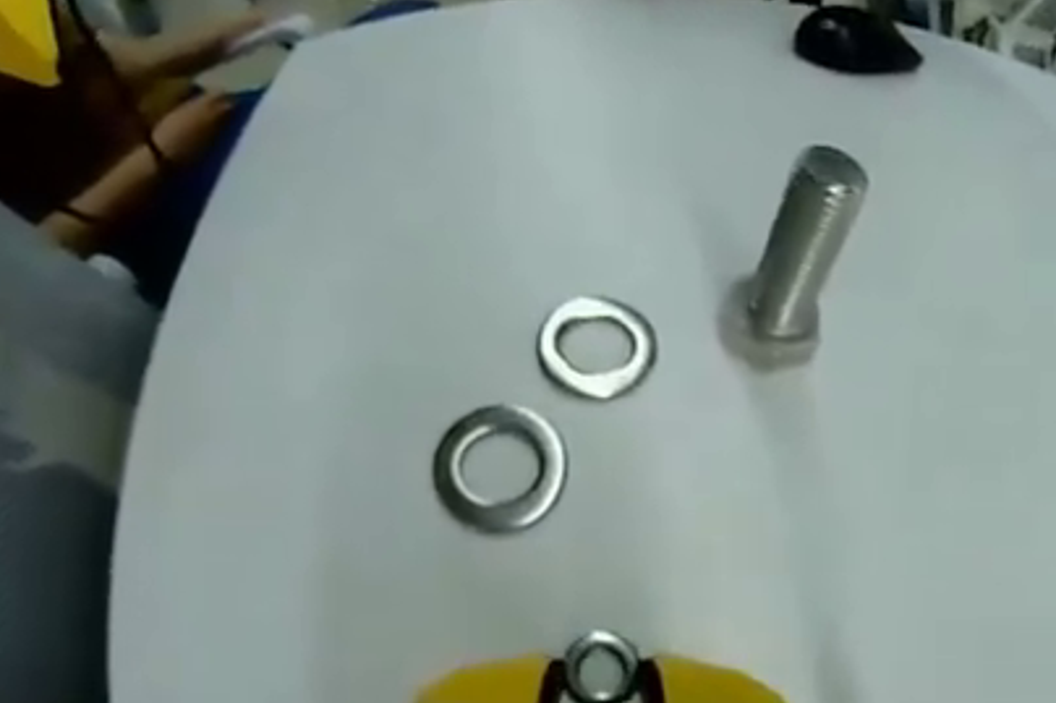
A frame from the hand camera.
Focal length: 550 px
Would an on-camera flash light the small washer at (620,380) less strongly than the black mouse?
No.
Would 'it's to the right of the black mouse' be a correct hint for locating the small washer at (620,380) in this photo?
No.
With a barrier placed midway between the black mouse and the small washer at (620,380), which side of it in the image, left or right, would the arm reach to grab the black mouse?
Right.
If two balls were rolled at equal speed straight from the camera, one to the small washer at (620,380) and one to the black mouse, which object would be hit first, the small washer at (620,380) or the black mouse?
The small washer.
